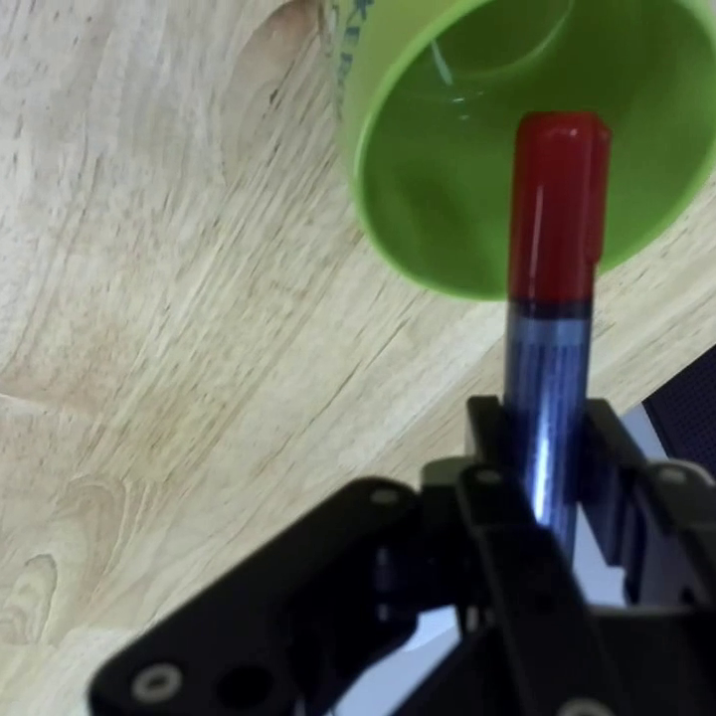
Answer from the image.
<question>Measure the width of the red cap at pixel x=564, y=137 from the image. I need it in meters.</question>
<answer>Roughly 0.019 m</answer>
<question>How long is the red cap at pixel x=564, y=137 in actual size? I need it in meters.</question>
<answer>Roughly 0.037 m</answer>
